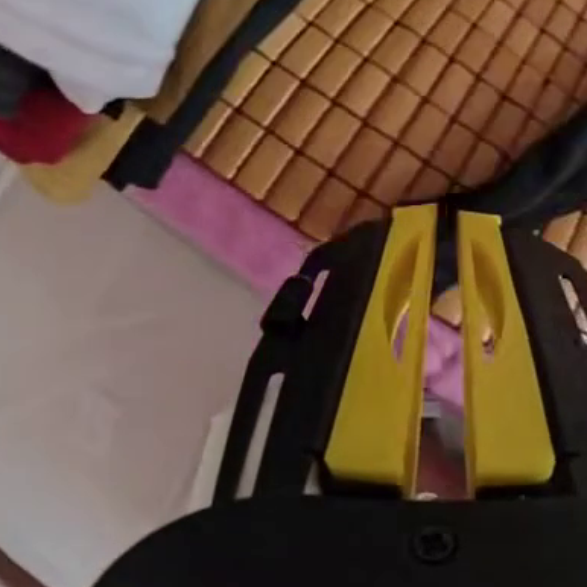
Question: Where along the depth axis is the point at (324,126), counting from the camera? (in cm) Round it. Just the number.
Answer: 28

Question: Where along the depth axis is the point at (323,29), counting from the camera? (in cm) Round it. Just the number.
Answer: 27

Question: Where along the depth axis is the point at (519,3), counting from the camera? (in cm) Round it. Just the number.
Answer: 27

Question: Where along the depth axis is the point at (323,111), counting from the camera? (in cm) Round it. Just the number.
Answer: 28

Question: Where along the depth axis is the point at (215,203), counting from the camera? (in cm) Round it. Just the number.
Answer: 29

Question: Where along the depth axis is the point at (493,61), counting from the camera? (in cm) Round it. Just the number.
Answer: 27

